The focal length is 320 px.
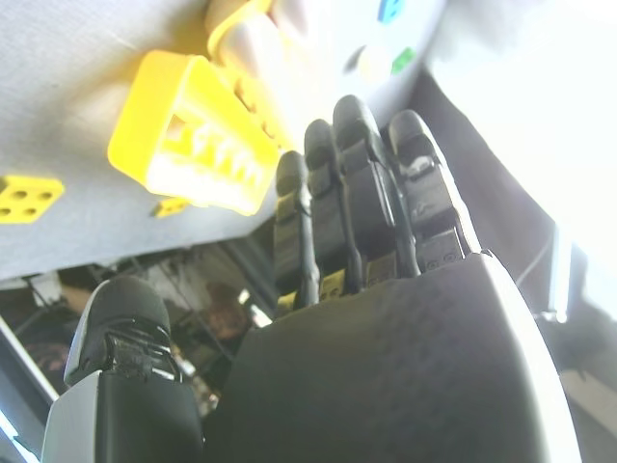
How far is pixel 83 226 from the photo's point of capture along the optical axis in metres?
0.287

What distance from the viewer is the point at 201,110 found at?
225 mm

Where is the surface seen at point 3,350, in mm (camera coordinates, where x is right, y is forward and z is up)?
(-382, 359, -122)

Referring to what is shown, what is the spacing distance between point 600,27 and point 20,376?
0.776 meters

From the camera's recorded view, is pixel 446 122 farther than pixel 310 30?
Yes

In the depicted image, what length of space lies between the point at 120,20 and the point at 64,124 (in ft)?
0.243

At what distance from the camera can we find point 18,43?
0.455 feet

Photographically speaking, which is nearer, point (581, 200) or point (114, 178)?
point (114, 178)

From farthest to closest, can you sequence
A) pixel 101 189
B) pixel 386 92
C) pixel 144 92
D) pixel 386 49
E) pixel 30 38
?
pixel 386 92 → pixel 386 49 → pixel 101 189 → pixel 144 92 → pixel 30 38

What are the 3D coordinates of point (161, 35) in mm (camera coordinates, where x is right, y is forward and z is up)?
(-100, 186, 126)

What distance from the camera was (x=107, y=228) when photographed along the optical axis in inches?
12.56

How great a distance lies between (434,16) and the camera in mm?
433

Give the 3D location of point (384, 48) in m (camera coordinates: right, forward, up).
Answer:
(0.069, 0.402, 0.251)

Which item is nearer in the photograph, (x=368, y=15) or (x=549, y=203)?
(x=368, y=15)

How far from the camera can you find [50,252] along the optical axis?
28.3cm

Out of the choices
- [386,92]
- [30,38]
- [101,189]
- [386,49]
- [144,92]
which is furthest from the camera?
[386,92]

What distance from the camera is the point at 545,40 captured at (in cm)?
38.9

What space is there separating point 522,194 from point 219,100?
20.21 inches

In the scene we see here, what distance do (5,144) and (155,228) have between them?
0.227 metres

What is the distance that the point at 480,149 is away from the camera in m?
0.567

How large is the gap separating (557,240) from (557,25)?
29.8 cm

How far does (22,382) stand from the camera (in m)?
0.358

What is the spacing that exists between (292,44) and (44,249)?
27.3 cm
